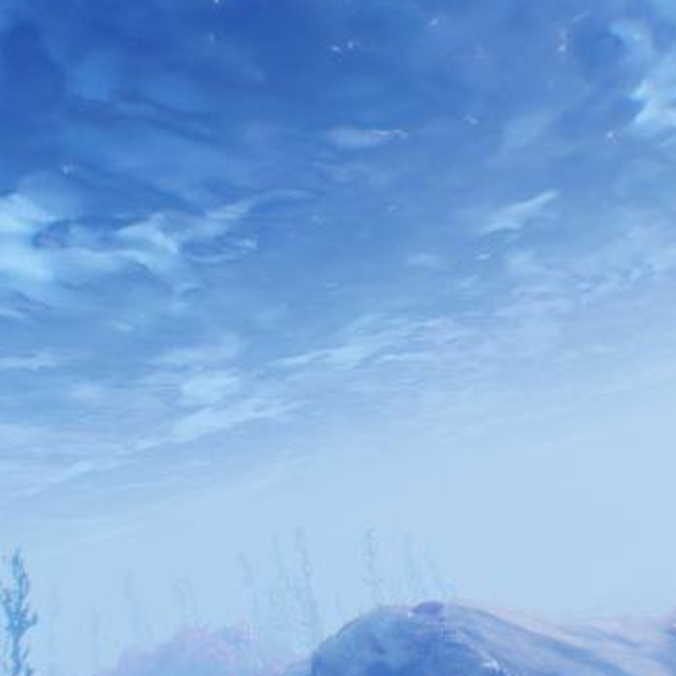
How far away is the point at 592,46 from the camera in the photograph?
1108cm

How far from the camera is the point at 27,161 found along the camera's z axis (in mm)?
10522

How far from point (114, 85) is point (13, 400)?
1422 cm

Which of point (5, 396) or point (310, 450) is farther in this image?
point (310, 450)

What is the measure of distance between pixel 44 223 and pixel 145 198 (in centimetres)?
192

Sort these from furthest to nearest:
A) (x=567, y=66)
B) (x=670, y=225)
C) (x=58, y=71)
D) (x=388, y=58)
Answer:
(x=670, y=225) > (x=567, y=66) > (x=388, y=58) > (x=58, y=71)

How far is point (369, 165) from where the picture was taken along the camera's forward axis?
1282 cm

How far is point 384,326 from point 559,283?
5.77m

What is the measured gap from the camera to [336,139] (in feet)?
38.7

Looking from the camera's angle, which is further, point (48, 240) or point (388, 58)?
point (48, 240)

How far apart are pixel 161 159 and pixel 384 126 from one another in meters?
3.87

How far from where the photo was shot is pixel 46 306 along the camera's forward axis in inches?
596

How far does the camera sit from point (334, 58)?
10.0 m

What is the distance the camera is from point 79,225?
1246cm

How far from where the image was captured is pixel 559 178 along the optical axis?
14960 millimetres

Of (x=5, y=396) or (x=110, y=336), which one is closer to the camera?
(x=110, y=336)

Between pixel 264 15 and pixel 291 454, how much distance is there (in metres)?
33.2

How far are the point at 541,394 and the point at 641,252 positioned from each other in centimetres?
1995

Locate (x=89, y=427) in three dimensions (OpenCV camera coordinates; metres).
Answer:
(-9.64, 3.53, 25.10)

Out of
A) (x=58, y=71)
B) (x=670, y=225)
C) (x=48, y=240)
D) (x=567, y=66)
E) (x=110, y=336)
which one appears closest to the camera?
(x=58, y=71)

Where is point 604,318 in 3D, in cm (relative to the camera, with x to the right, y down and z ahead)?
(1058, -69, 2662)

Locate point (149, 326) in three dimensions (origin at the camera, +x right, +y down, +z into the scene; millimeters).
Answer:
(-5053, -249, 17495)

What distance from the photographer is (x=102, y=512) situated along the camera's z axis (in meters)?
45.3
